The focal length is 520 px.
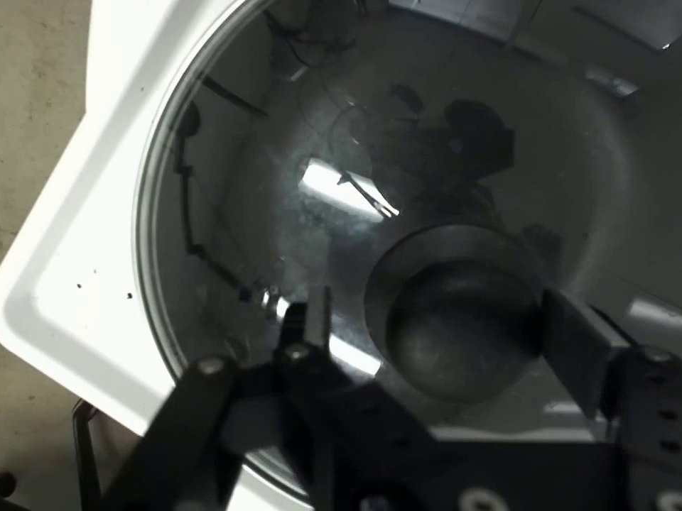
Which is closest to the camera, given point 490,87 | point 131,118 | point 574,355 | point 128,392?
point 574,355

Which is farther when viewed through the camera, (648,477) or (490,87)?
(490,87)

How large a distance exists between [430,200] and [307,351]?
0.18 m

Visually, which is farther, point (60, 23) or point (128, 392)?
point (60, 23)

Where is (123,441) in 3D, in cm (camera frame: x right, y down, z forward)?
(-59.5, 51.0, 142.3)

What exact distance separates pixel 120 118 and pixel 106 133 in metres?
0.01

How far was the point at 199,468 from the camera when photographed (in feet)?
0.28

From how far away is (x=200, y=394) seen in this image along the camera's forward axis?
10.3cm

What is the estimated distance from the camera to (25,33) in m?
1.06

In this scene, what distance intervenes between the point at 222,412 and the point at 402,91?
0.21 m

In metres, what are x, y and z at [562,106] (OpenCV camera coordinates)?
(0.112, -0.075, 0.265)

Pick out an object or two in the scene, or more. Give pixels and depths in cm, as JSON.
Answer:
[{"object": "dark knob", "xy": [462, 333], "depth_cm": 16.1}]

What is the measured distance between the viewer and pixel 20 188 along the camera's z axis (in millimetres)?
1184

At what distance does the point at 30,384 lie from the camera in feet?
4.50

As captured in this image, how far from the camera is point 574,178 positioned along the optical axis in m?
0.27

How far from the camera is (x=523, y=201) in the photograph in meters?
0.28

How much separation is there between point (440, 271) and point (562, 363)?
0.04 metres

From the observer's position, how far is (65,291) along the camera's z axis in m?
0.35
